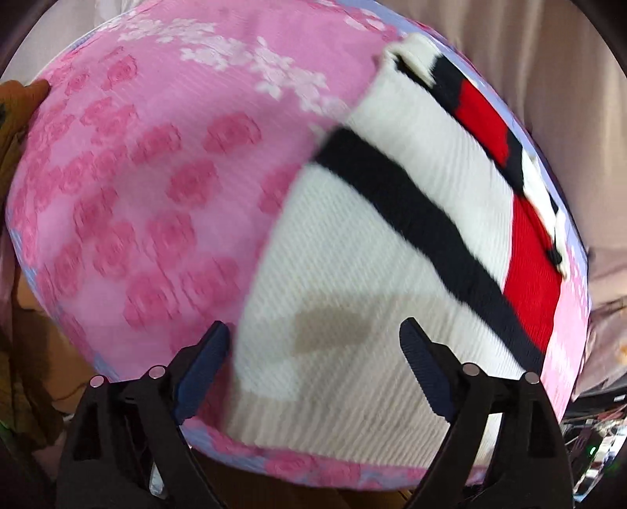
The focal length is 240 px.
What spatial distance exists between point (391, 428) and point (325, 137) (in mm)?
217

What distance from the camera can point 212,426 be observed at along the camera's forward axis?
0.330 feet

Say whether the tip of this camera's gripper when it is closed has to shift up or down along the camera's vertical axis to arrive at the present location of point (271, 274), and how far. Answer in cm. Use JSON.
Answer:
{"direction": "up", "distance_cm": 2.5}

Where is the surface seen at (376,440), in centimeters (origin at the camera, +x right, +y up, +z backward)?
(4.3, -12.7, -12.6)

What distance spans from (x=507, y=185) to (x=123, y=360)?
0.433m

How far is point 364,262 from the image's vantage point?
14.7 cm

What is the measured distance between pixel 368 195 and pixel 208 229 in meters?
0.106

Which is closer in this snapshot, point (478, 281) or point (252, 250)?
point (252, 250)

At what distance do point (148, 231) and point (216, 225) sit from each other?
0.138 ft

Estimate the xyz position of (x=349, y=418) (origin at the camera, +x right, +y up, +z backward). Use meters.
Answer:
(0.022, -0.102, -0.124)

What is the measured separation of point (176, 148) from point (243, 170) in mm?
50

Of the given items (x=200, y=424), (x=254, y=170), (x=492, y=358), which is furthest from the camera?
(x=492, y=358)

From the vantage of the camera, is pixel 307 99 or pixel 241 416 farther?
pixel 307 99

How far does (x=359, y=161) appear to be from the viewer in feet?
0.530

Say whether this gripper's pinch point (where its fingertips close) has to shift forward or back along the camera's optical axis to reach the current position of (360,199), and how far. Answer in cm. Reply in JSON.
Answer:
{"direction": "forward", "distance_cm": 2.5}

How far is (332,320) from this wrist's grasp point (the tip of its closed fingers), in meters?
0.011

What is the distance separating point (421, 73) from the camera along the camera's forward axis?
21.4 cm

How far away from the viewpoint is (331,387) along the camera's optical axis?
0.125 metres

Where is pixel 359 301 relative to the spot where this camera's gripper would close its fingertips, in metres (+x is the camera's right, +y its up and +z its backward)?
(0.027, 0.007, -0.010)

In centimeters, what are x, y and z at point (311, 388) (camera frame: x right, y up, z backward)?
(-0.2, -7.5, -12.1)

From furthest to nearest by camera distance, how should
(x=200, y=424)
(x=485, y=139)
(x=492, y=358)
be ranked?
(x=485, y=139) → (x=492, y=358) → (x=200, y=424)

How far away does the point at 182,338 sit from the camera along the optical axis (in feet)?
0.358

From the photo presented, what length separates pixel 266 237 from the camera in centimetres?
13.8

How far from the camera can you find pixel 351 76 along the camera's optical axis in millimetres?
192

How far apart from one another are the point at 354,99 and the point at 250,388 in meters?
0.236

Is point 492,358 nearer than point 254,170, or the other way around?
point 254,170

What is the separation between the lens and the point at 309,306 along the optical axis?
0.131 meters
